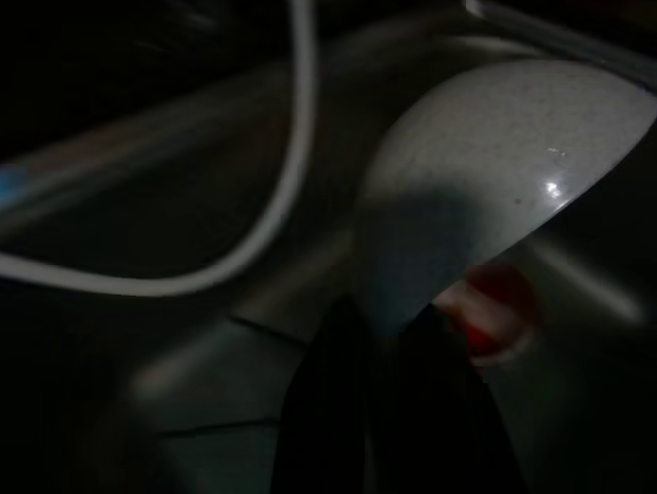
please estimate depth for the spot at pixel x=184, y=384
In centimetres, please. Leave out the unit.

36.0

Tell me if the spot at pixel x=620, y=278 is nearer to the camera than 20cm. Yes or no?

no

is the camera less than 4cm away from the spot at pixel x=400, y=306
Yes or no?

no

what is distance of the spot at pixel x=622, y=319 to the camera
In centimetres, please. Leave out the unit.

40.5

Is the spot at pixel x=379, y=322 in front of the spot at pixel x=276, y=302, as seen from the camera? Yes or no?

yes

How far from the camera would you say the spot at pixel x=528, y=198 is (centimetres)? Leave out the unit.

6.8

